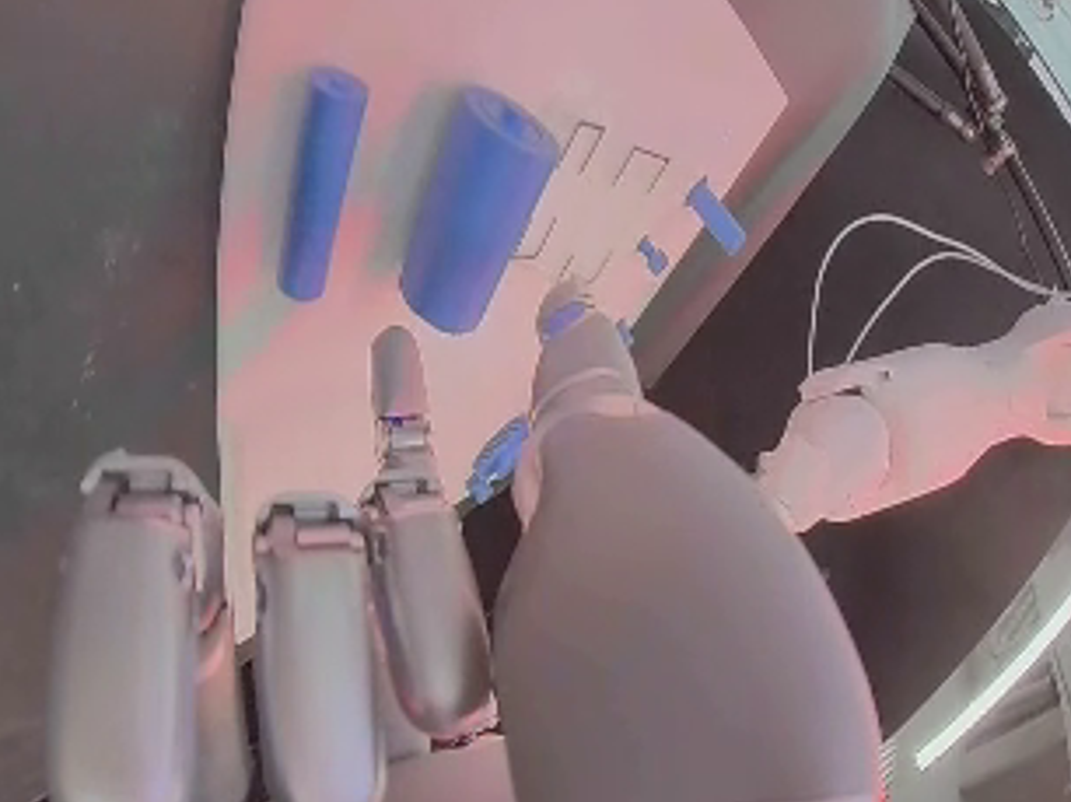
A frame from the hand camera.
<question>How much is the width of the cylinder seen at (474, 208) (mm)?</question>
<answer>34 mm.</answer>
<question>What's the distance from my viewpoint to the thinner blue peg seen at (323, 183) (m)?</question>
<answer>0.100 m.</answer>
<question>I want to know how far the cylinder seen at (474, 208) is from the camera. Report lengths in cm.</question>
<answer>13.0 cm.</answer>
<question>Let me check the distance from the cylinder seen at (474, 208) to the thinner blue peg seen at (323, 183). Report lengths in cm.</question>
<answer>4.6 cm.</answer>
